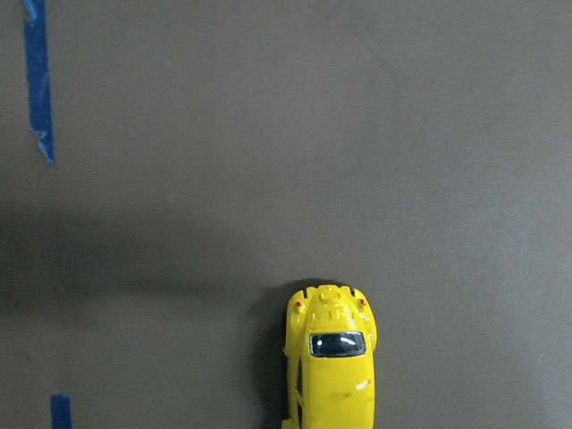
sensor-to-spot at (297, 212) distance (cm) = 21.8
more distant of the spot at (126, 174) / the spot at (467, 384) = spot at (467, 384)
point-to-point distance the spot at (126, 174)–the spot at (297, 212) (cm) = 8.8
